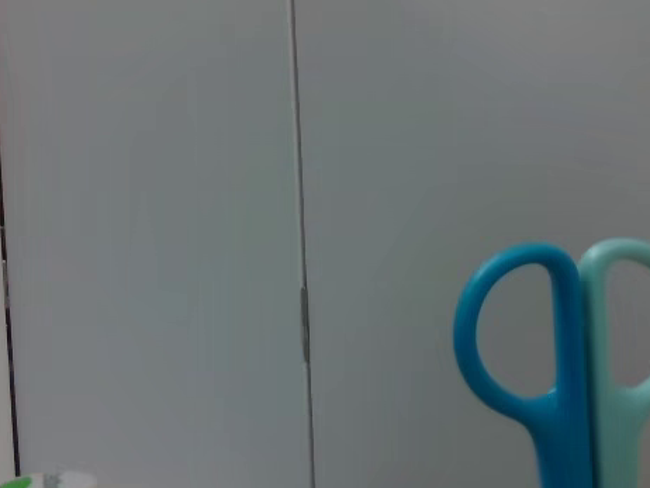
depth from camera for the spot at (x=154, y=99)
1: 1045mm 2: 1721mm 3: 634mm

3

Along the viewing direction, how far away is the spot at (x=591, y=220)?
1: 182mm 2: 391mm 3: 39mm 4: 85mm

2

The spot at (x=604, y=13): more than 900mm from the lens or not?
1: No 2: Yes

1

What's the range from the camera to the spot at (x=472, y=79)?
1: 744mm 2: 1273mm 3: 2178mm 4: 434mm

4

